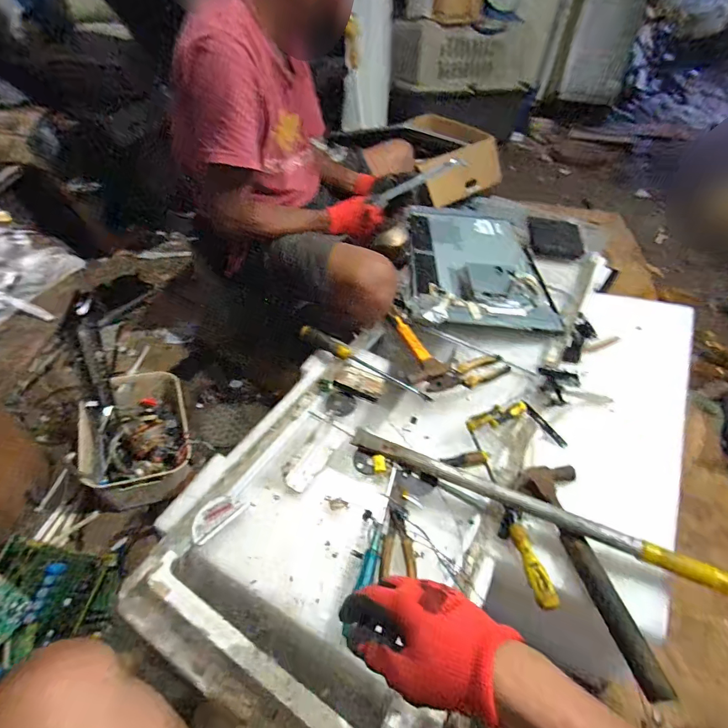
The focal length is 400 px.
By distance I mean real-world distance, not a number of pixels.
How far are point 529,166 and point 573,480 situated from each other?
85.65 inches

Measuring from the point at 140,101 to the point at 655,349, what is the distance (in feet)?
7.049

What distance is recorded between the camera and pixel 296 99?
38.78 inches

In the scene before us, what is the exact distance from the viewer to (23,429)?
99.2 cm

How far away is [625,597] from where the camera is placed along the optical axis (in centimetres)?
54.9

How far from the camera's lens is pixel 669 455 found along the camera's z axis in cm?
66.3

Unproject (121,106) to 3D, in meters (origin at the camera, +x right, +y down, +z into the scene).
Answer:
(-1.023, -1.089, 1.695)

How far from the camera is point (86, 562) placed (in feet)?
2.522

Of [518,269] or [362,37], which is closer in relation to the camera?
[518,269]

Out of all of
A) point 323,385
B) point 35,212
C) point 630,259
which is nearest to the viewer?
point 323,385

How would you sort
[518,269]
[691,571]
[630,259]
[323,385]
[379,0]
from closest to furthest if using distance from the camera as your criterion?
[691,571]
[323,385]
[518,269]
[630,259]
[379,0]

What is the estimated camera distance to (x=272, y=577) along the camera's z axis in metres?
0.544

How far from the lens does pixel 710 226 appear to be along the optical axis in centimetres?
157.3

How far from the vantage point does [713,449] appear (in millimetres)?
1103

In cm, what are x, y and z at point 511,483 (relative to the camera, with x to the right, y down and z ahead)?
(24.1, 19.5, 65.6)

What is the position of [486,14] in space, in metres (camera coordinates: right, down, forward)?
(0.633, -1.808, 2.077)

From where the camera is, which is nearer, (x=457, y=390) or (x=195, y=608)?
(x=195, y=608)

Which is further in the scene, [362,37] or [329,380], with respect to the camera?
[362,37]

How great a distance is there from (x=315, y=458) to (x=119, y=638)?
0.517 meters

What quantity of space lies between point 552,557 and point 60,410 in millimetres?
1158

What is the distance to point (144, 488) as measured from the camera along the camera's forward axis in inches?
34.07

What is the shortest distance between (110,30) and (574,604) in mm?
2373

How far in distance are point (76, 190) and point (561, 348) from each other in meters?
1.763
